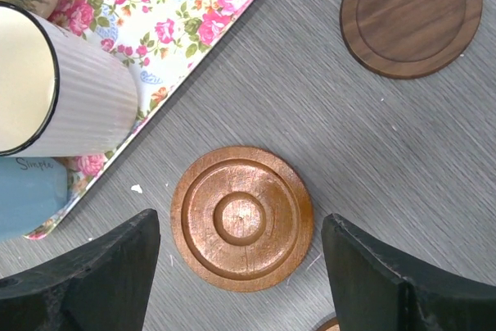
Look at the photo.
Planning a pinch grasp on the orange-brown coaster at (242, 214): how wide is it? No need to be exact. About 108mm.
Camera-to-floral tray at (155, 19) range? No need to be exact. Roughly 279mm from the viewpoint.
